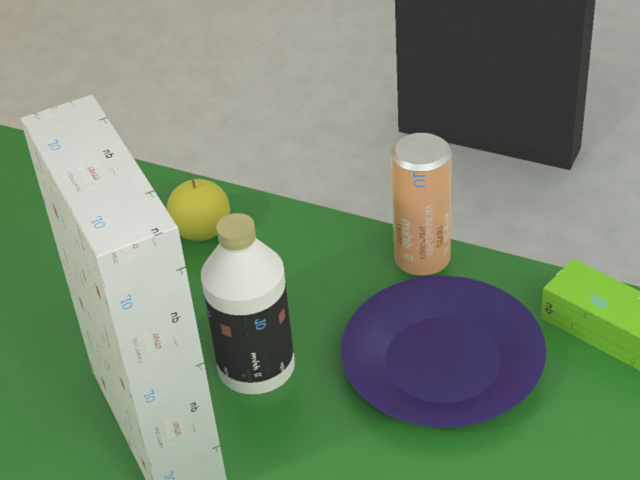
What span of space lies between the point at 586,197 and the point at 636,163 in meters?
0.165

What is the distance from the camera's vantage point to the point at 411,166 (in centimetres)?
105.9

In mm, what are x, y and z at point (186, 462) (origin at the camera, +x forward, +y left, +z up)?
(943, 103, -171)

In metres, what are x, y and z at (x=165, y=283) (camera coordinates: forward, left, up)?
(0.821, 0.104, -0.029)

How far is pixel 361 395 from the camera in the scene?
1020 millimetres

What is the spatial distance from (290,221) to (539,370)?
312 mm

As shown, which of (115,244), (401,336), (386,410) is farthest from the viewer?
(401,336)

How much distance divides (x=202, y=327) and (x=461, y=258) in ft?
0.830

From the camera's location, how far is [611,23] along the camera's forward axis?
312.1cm

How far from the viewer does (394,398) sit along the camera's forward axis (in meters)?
1.026

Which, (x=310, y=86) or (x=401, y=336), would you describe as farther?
(x=310, y=86)

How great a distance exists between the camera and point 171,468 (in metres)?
0.939

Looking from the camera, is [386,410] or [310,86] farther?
[310,86]

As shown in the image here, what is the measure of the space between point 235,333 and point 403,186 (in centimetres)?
20.2

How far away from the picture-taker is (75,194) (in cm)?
82.7

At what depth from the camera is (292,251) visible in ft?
3.886

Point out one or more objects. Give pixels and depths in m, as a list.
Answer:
- bottle [247,309]: 0.985 m
- plate [443,351]: 1.071 m

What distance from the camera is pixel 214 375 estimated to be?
1073 millimetres
